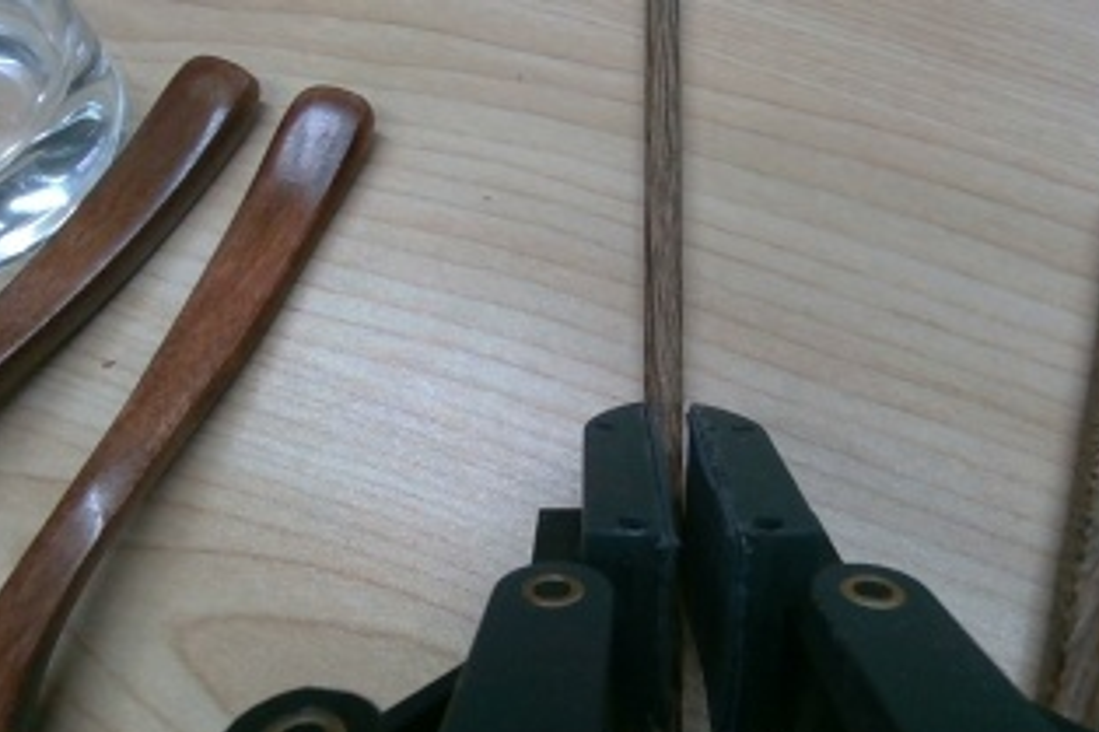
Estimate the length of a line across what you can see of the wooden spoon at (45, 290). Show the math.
Physical size ≈ 1.3 cm
Opposite edges: (22, 270), (82, 323)
Size in the image = sqrt((82 - 22)^2 + (323 - 270)^2) = 80 px
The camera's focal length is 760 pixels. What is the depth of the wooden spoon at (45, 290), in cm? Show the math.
Distance = focal length * physical size / size in the image = 760 * 1.3 / 80 = 12.3 cm
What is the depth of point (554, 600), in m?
0.070
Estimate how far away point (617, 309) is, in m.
0.128
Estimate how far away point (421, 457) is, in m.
0.119
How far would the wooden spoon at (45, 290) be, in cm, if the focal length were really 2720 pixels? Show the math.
Distance = focal length * physical size / size in the image = 2720 * 1.3 / 80 = 44.2 cm
